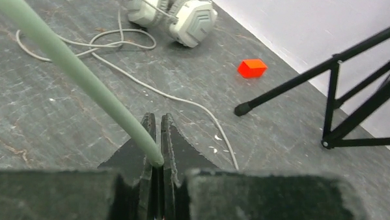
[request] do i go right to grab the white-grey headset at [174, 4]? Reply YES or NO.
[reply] YES
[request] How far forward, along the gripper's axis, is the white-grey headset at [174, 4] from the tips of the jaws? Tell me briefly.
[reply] 13.2 inches ahead.
